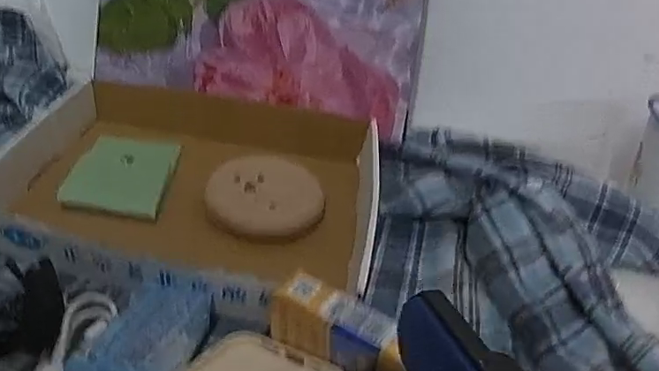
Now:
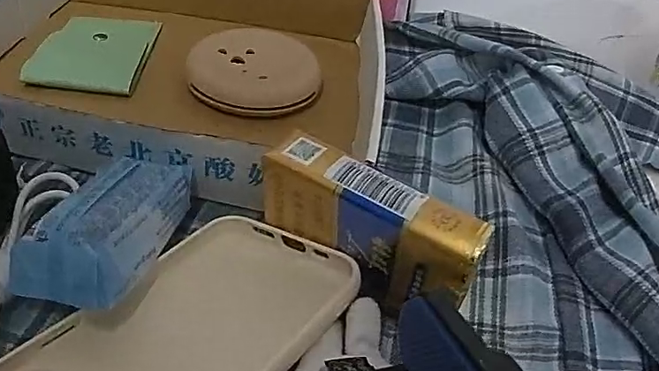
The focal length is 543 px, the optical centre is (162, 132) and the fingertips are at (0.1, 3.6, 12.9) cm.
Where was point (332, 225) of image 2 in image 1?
[325, 347]
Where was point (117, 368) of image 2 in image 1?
out of view
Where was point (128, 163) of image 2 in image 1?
[159, 293]
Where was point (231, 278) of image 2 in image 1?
out of view
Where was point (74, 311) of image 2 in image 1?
out of view
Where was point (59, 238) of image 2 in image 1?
[106, 359]
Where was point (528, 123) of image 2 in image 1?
[504, 240]
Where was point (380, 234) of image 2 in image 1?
[363, 355]
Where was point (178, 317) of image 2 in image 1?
out of view
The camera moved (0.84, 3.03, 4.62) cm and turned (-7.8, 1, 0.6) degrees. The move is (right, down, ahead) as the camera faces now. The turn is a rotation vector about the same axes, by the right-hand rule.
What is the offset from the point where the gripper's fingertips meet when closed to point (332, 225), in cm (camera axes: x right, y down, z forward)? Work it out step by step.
In image 1: (325, 347)
Lens distortion: too large to triangulate
Depth by eye ≈ 18.4 cm
Right of the camera ≈ 6.0 cm
Down from the camera ≈ 3.3 cm
From the fingertips = (right, down, depth) - fingertips = (6.0, 3.3, 18.4) - (0.1, 3.6, 12.9) = (5.9, -0.3, 5.5) cm
Between the fingers? no
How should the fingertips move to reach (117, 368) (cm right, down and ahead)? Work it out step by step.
In image 1: out of view, so can't triangulate
Depth by eye ≈ 16.7 cm
Right of the camera ≈ -1.5 cm
Down from the camera ≈ 7.8 cm
From the fingertips = (right, down, depth) - fingertips = (-1.5, 7.8, 16.7) - (0.1, 3.6, 12.9) = (-1.6, 4.2, 3.8) cm
Between the fingers? no
